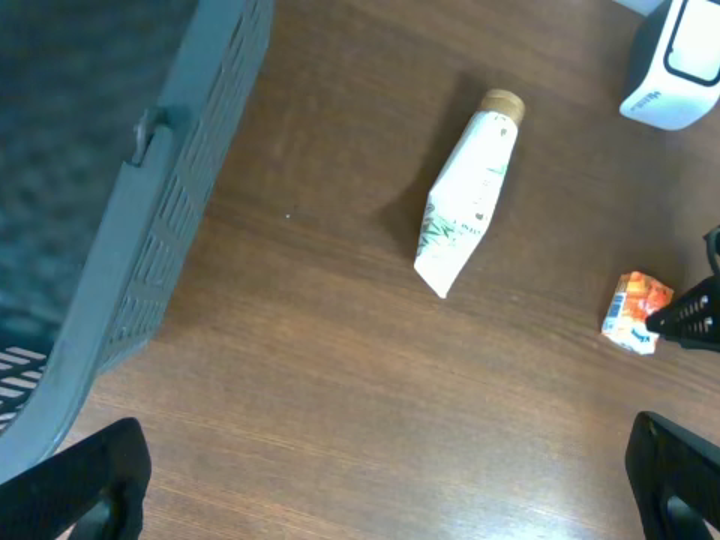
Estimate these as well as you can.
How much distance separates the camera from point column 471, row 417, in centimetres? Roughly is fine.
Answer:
approximately 48 cm
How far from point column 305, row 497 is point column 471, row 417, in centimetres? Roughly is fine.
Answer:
approximately 18 cm
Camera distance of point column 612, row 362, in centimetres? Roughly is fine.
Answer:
approximately 51 cm
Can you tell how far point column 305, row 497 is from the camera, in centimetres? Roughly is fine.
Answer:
approximately 45 cm
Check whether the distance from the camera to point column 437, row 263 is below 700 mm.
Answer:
yes
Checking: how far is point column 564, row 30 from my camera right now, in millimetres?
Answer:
approximately 560 mm
